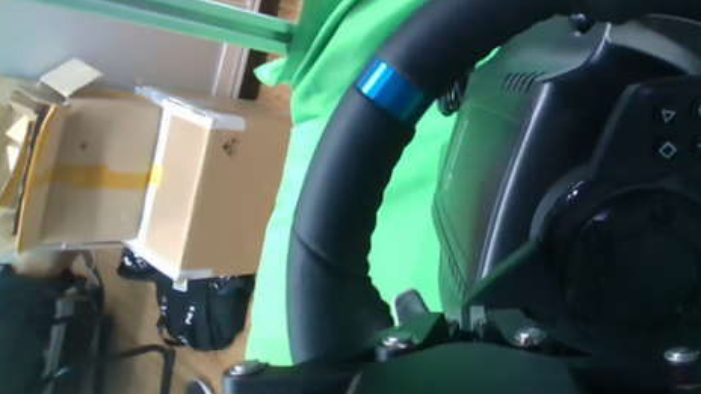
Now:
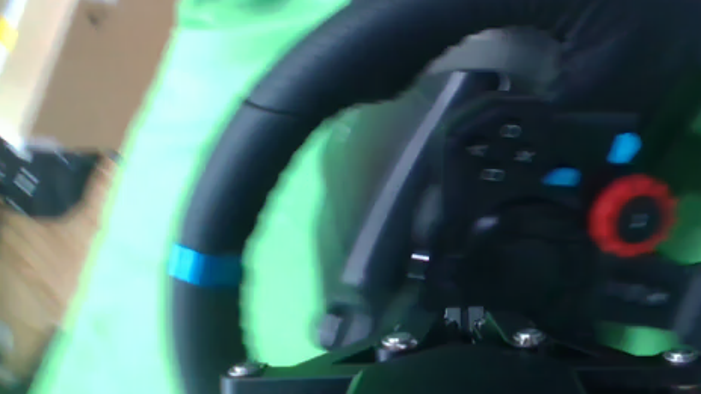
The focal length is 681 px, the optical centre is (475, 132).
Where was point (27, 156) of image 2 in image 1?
[182, 285]
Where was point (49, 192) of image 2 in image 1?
[206, 319]
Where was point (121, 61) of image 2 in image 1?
[256, 183]
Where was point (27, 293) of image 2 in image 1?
out of view
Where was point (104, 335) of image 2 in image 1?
out of view
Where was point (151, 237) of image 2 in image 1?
hidden
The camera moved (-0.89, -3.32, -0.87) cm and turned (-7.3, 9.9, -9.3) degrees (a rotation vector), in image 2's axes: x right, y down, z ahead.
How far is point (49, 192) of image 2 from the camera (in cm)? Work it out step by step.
Same point in image 1: (206, 319)
Lens distortion: small
Without the rotation = (206, 319) rotated by (7.3, -9.9, 9.3) degrees = (45, 183)
Shift in y = 183 − 192 = -9 px, too small to triangulate
Estimated depth ≈ 194.3 cm
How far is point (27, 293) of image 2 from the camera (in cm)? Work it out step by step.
Same point in image 1: out of view, so can't triangulate
Estimated depth ≈ 215.5 cm
